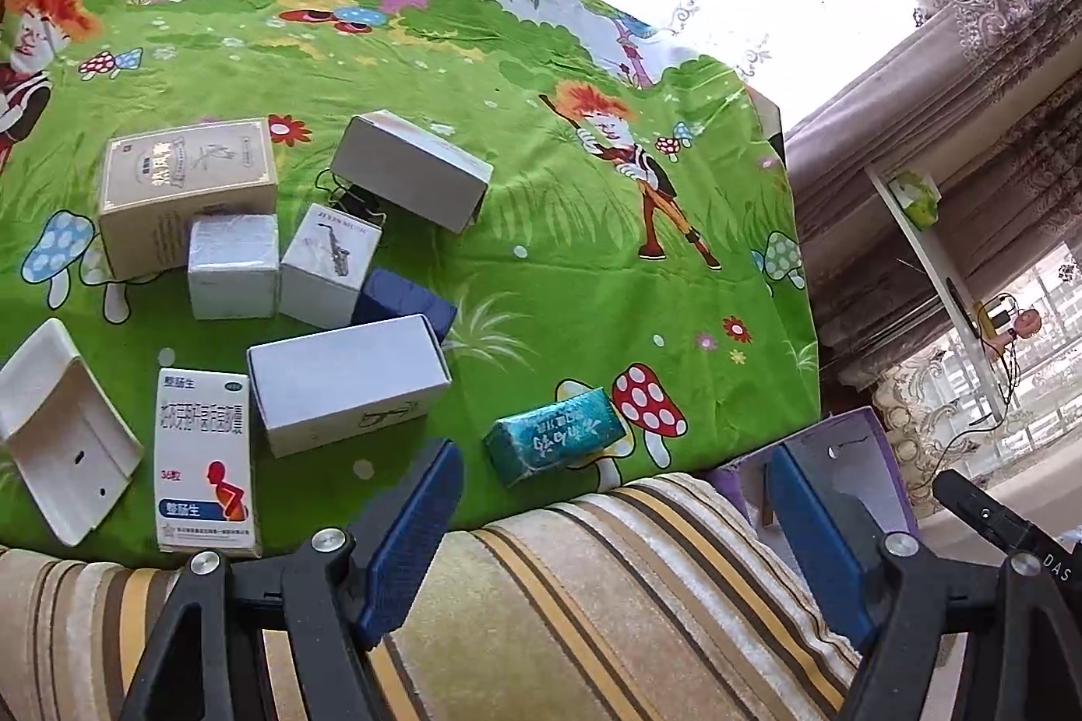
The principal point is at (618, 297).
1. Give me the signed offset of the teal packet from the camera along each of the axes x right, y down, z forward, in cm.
(-3.3, 6.0, 22.6)
